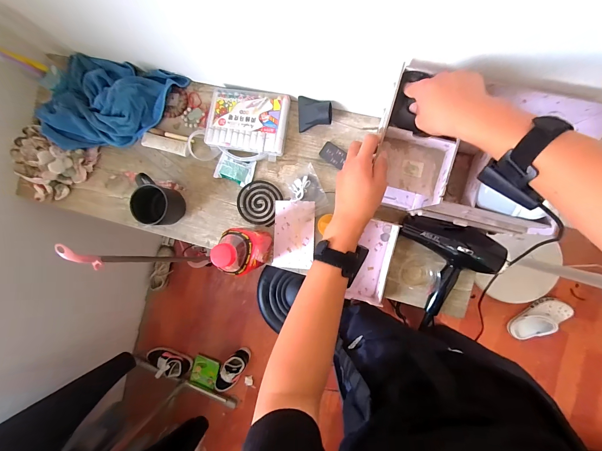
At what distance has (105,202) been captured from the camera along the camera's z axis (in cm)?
71.1

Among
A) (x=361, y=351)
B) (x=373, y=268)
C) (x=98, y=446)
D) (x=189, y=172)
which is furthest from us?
(x=98, y=446)

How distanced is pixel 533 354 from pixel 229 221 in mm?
1446

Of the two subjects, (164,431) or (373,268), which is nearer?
(373,268)

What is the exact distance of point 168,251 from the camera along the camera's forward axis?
145.3 centimetres

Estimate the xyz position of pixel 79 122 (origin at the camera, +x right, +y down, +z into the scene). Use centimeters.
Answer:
(-51.3, -23.8, 63.3)

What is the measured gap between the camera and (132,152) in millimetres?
714

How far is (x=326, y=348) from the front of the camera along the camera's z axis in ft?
1.153

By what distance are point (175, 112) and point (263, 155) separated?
25.3cm

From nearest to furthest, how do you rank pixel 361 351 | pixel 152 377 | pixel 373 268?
pixel 361 351 → pixel 373 268 → pixel 152 377

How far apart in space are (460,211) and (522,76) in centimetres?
20.6

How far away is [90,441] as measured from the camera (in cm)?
97.5

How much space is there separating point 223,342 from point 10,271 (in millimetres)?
927

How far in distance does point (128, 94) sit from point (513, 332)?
5.541 ft

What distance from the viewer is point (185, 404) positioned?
1309 mm

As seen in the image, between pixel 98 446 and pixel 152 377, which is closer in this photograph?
pixel 98 446

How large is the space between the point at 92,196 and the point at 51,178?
0.308ft

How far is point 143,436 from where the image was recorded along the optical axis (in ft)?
3.678

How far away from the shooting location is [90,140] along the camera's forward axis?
0.665 meters

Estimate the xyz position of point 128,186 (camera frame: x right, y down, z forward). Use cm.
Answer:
(-44.9, -10.2, 71.4)

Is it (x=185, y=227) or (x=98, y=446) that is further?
(x=98, y=446)

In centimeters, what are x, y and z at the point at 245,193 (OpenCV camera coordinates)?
(-13.4, -7.8, 66.7)

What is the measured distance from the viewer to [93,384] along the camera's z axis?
992 millimetres
